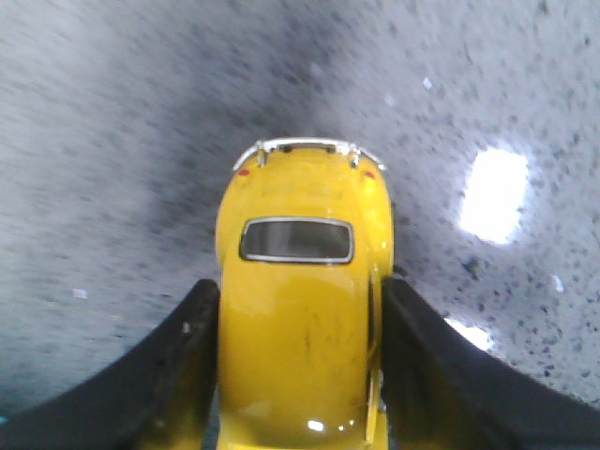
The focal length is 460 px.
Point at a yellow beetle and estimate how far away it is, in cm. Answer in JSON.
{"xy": [305, 227], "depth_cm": 9.9}
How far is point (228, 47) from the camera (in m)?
0.145
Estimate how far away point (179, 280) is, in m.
0.160
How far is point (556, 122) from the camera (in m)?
0.134
